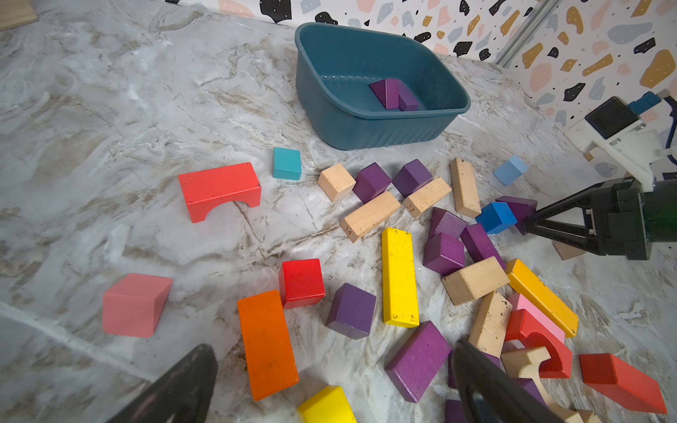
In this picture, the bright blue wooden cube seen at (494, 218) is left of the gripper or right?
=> Right
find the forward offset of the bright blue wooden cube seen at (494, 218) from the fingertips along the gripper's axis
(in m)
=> 0.202 meters
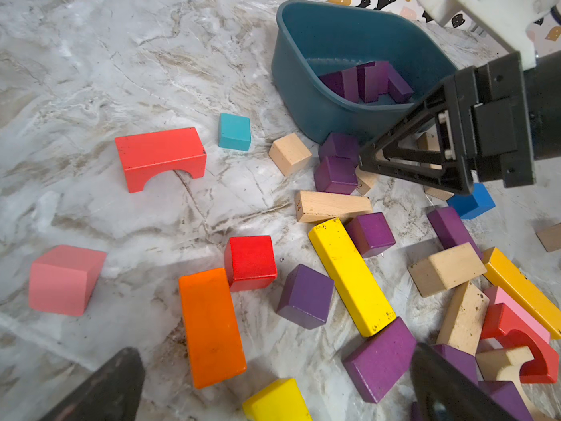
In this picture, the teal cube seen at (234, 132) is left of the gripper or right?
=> Left
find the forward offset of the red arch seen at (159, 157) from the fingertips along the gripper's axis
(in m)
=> 0.124 meters
